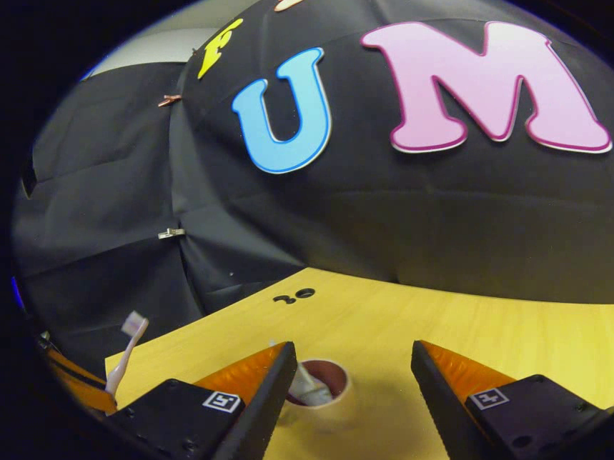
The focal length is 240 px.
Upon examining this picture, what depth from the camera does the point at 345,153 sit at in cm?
41.1

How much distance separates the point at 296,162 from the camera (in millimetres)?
494

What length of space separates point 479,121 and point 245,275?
0.855 m

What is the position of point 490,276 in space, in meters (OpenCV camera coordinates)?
(0.338, 0.094, 0.317)

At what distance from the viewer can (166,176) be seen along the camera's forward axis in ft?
2.788

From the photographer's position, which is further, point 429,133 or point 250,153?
point 250,153

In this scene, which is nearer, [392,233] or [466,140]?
[466,140]

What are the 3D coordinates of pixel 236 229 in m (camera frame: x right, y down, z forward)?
(-0.251, -0.004, 0.785)

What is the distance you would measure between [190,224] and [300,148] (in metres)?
0.629

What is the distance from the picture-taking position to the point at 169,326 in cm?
82.7

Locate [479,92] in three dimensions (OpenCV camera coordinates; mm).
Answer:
(225, -232, 196)

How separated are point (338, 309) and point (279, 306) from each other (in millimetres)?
155

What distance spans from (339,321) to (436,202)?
0.320 metres

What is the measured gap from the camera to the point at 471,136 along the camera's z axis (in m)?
0.240

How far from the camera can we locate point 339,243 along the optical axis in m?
0.565

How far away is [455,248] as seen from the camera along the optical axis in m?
0.350

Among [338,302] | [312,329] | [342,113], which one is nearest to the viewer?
[342,113]

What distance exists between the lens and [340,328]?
400mm

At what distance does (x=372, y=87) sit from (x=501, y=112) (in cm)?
21.2

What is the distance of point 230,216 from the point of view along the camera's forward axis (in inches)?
30.87

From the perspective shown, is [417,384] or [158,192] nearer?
[417,384]

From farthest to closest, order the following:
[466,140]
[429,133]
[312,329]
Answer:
[312,329], [429,133], [466,140]

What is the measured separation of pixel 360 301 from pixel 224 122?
2.269 feet
